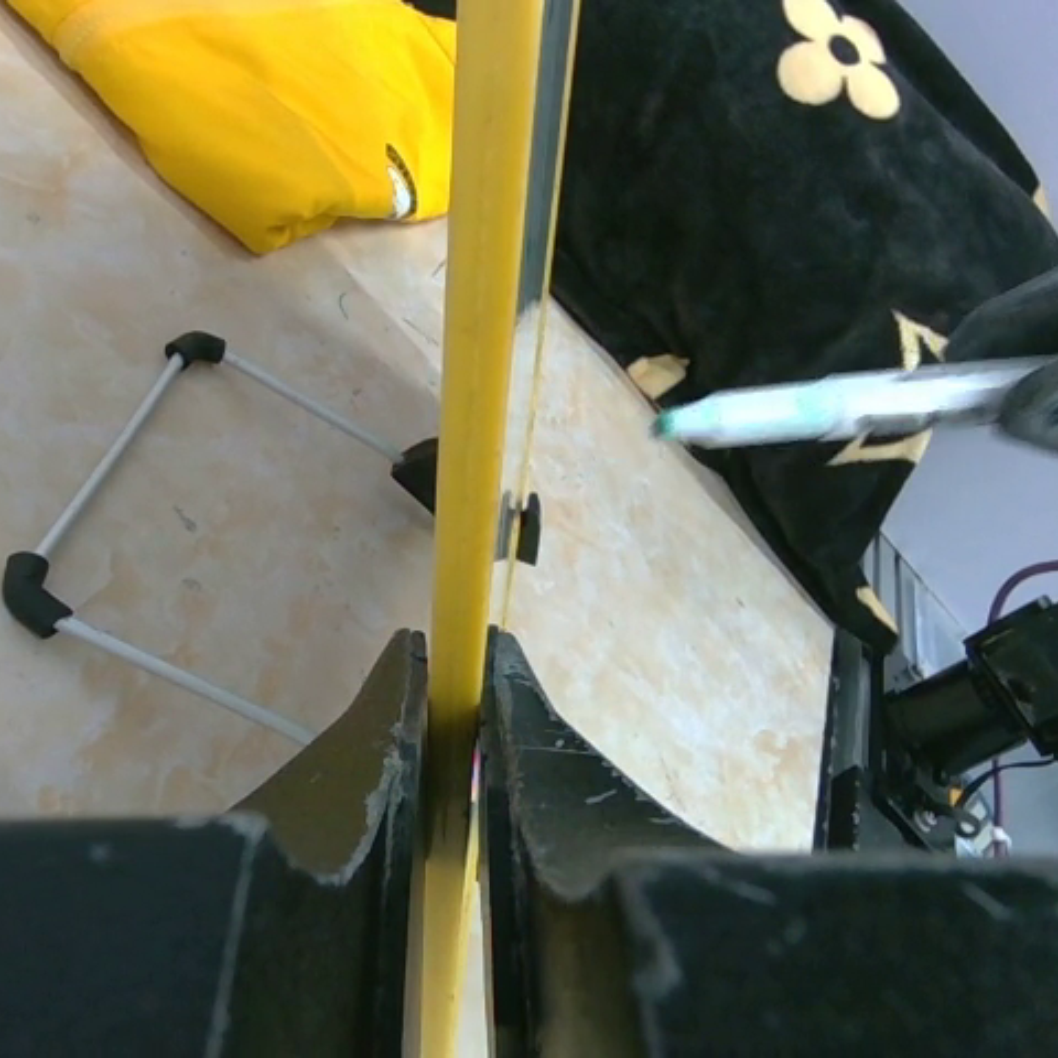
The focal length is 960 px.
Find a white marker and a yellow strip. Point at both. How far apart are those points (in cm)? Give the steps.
White marker: pixel (867, 402), depth ≈ 15.2 cm
Yellow strip: pixel (486, 281), depth ≈ 8.3 cm
Gap in the image plane ≈ 6.4 cm
Depth gap = 15.2 - 8.3 = 6.9 cm
Distance = √(gap in the image plane² + depth gap²) = √(6.4² + 6.9²) = 9.4 cm
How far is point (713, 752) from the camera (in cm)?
47.0
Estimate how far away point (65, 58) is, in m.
0.413
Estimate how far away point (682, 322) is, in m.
0.661
